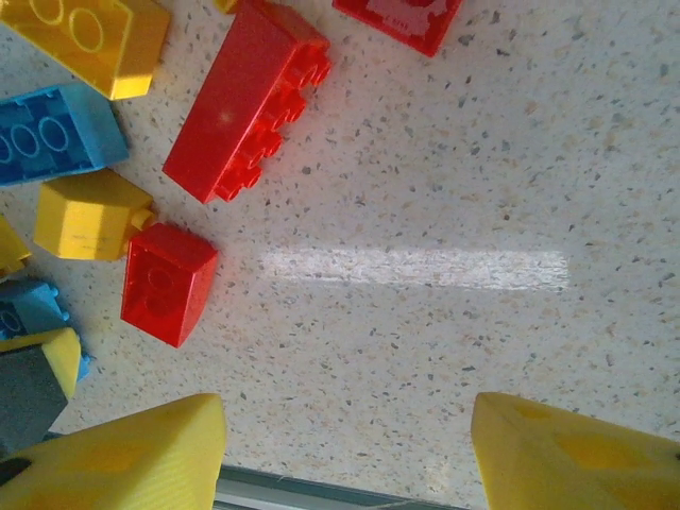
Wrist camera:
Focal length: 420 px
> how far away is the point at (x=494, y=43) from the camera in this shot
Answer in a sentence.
The distance between the lens and the point at (x=494, y=43) is 12.7 cm.
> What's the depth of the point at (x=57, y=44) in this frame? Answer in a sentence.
From the viewpoint of this photo, the point at (x=57, y=44) is 14.3 cm away.
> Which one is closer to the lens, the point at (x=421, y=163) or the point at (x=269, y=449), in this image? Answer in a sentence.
Of the point at (x=421, y=163) and the point at (x=269, y=449), the lower depth value goes to the point at (x=421, y=163).
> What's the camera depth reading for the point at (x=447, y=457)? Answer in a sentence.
By my estimate, the point at (x=447, y=457) is 21.1 cm from the camera.
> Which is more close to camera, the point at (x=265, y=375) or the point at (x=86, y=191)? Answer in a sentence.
Measured from the camera, the closer of the point at (x=265, y=375) and the point at (x=86, y=191) is the point at (x=86, y=191).
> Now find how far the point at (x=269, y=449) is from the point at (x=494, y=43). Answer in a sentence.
The point at (x=269, y=449) lies at a distance from the point at (x=494, y=43) of about 23.5 cm.
